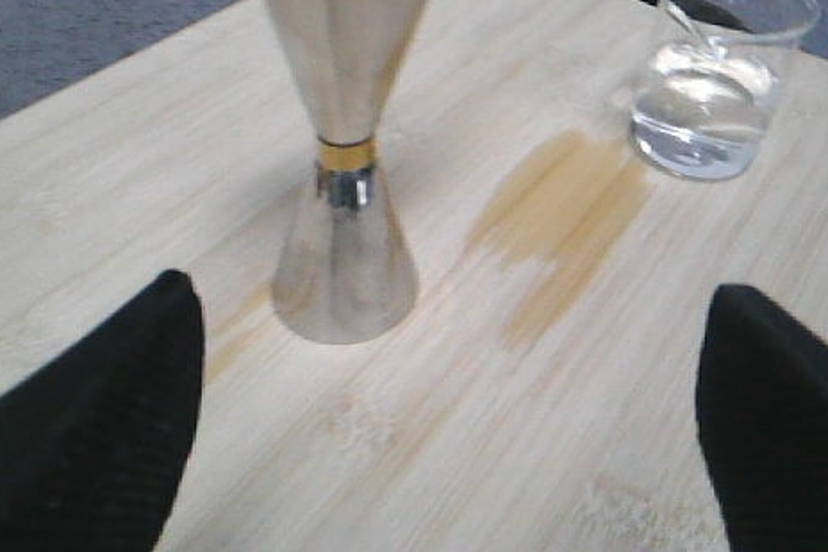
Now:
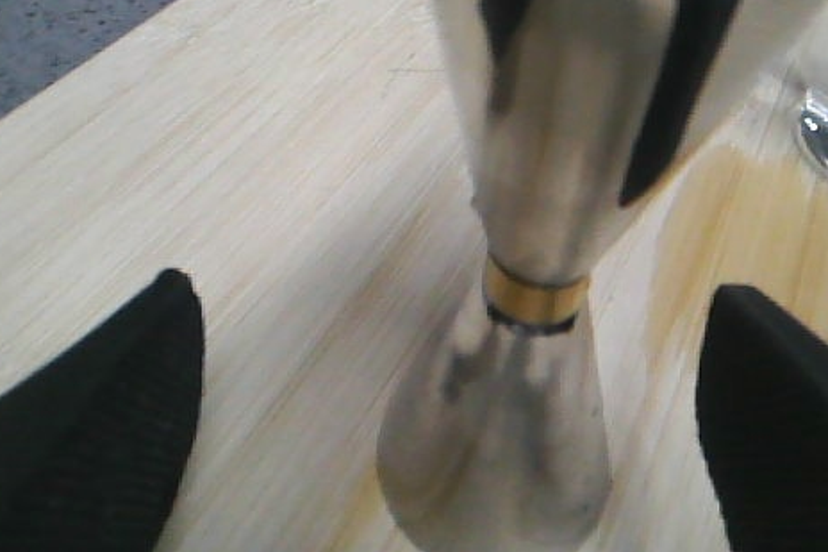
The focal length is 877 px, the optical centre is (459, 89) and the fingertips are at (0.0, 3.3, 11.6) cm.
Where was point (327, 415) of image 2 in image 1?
[246, 254]
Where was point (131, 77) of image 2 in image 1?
[171, 61]
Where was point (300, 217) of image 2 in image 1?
[262, 148]
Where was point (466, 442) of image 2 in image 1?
[315, 259]
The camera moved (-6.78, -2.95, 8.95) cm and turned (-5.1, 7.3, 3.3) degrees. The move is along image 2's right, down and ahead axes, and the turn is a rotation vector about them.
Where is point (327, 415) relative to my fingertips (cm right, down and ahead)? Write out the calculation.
Match in image 1: (246, 254)
Lens distortion: small
Without the rotation = (246, 254) rotated by (5.1, -7.3, -3.3) degrees = (135, 195)
Parallax in y = 195 - 415 = -220 px
Pixels from centre = 195 - 89 = 106 px
Depth = (focal length × move down - pixels from centre × move ahead) / parallax = (877 × (-2.95) - 106 × 8.95) / (-220) = (-2587.15 - 948.7) / (-220) = -3535.85 / (-220) = 16.1 cm
Right of the camera = (x - centre x) × depth / focal length = (327 - 459) × 16.1 / 877 = -2.4 cm
Down from the camera = (y - centre y) × depth / focal length = (415 - 89) × 16.1 / 877 = 6.0 cm
Offset = (right, down, depth) - fingertips = (-2.4, 6.0, 16.1) - (0.0, 3.3, 11.6) = (-2.4, 2.7, 4.5) cm
Would the fingertips close on that exact spot? no
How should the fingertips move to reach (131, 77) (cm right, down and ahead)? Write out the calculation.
Match in image 1: (171, 61)
Lens distortion: small
Without the rotation = (171, 61) rotated by (5.1, -7.3, -3.3) degrees = (35, 0)
Parallax in x = 35 - 131 = -96 px
Pixels from centre = 35 - 459 = -424 px
Depth = (focal length × move right - pixels from centre × move ahead) / parallax = (877 × (-6.78) - (-424) × 8.95) / (-96) = (-5946.06 - (-3794.8)) / (-96) = -2151.26 / (-96) = 22.4 cm
Right of the camera = (x - centre x) × depth / focal length = (131 - 459) × 22.4 / 877 = -8.4 cm
Down from the camera = (y - centre y) × depth / focal length = (77 - 89) × 22.4 / 877 = -0.3 cm
Offset = (right, down, depth) - fingertips = (-8.4, -0.3, 22.4) - (0.0, 3.3, 11.6) = (-8.4, -3.6, 10.8) cm
Would the fingertips close on that exact spot? no
